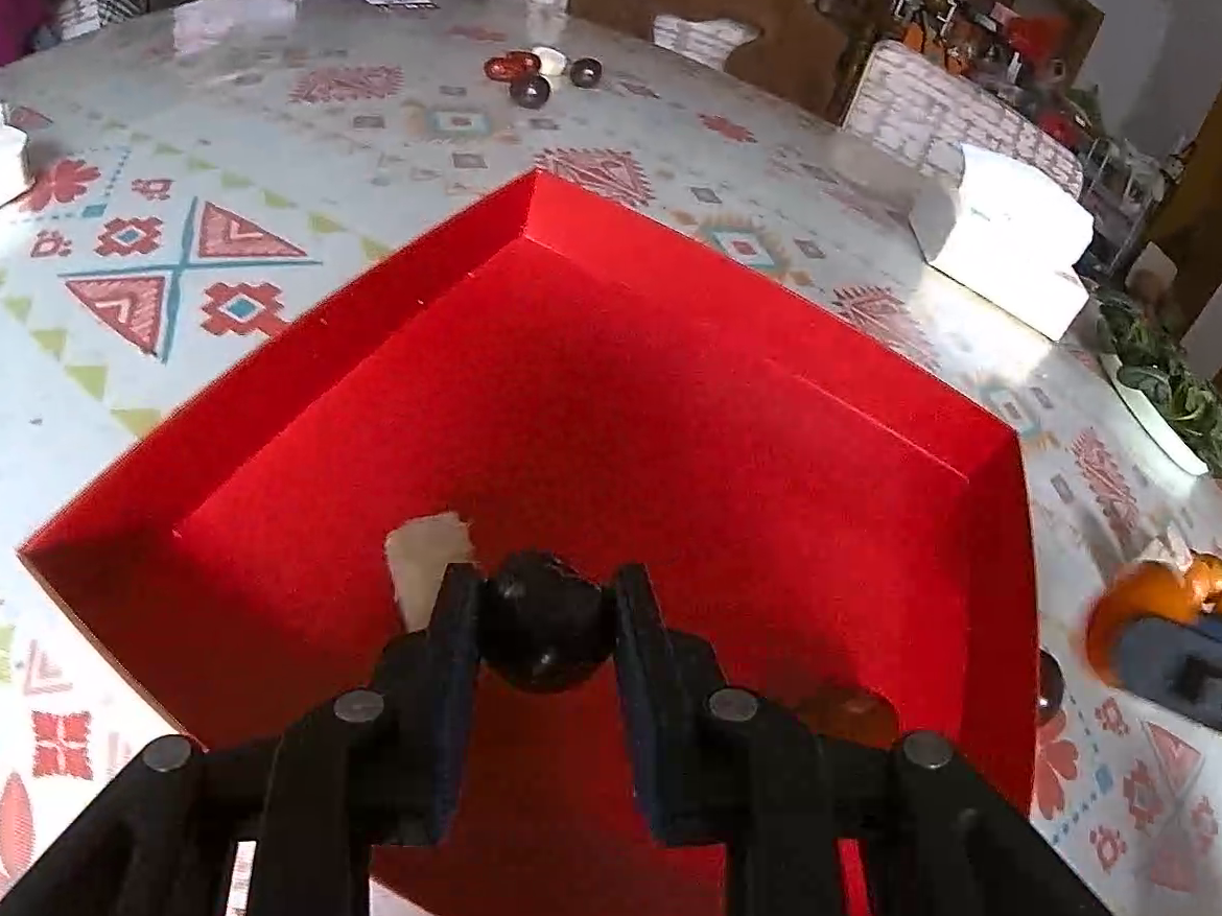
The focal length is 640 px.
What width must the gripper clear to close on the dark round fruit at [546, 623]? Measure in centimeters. 2.6 cm
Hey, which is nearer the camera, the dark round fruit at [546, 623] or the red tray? the dark round fruit
